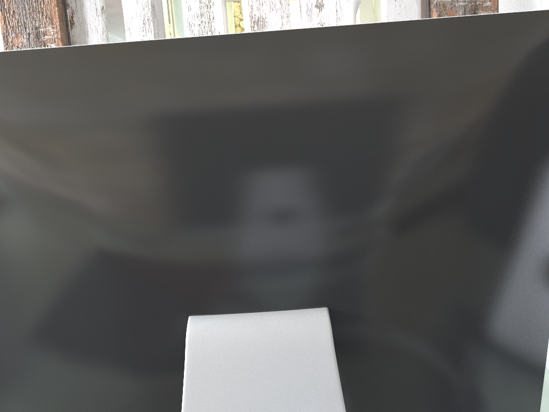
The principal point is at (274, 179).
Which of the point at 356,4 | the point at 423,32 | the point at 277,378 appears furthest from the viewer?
the point at 356,4

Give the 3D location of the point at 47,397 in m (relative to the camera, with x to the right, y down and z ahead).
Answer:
(-0.19, 0.18, 0.40)

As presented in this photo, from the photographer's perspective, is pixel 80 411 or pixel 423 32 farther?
pixel 80 411

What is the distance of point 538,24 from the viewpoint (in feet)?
1.04

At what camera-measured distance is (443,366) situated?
38 centimetres

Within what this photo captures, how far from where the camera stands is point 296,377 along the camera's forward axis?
1.12 feet

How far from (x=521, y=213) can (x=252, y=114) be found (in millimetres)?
212

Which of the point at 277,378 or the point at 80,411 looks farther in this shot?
the point at 80,411

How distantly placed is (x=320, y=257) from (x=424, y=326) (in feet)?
0.34

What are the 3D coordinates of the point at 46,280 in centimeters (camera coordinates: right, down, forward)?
(-17, 8, 36)

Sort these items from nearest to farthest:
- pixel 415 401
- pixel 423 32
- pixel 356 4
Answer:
pixel 423 32 → pixel 415 401 → pixel 356 4

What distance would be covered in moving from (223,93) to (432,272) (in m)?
0.20

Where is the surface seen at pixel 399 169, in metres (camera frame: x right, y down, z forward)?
(0.09, -0.01, 0.33)

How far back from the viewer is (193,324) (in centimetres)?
35

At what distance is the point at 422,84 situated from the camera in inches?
12.7

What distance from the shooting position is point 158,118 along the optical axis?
0.33 m

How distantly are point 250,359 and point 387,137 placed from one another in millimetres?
187

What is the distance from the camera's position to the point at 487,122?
1.07 feet

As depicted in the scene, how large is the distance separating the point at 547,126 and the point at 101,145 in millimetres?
314

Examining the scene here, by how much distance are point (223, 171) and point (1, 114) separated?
159 mm

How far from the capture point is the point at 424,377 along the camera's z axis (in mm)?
383

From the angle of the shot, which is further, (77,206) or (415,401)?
(415,401)

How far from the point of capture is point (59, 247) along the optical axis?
13.8 inches
